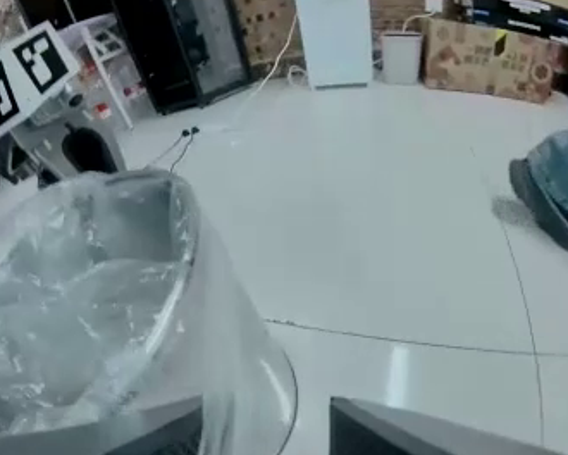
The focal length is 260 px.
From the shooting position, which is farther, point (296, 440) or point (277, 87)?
point (277, 87)

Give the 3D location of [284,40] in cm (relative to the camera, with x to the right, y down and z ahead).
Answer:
(0.5, -116.8, 148.6)

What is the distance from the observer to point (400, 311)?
0.368m

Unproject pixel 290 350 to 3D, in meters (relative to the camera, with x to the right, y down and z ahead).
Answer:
(0.009, 0.184, 0.360)

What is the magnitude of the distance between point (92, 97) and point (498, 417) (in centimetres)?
235.5

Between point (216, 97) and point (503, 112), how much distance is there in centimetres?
145.2

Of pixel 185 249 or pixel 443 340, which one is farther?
pixel 443 340

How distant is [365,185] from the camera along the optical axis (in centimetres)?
61.2

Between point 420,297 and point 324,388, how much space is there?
210 millimetres

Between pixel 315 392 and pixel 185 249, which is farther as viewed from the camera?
pixel 315 392

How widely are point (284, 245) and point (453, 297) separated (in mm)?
323

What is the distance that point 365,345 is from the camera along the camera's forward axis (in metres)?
0.341

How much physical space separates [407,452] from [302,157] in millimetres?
763

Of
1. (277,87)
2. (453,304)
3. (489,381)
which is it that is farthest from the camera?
(277,87)

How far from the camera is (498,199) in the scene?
498mm

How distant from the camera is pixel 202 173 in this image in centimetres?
83.7

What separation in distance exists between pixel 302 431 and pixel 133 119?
212.1 centimetres

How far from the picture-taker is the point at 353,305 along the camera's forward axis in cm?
39.2

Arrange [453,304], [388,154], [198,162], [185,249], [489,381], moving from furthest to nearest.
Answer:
[198,162]
[388,154]
[453,304]
[489,381]
[185,249]

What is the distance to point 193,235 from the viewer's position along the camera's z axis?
13.1 centimetres

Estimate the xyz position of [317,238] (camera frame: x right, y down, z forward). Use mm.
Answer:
(67, 22, 517)

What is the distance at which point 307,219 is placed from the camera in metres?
0.566

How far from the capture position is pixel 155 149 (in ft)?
3.781
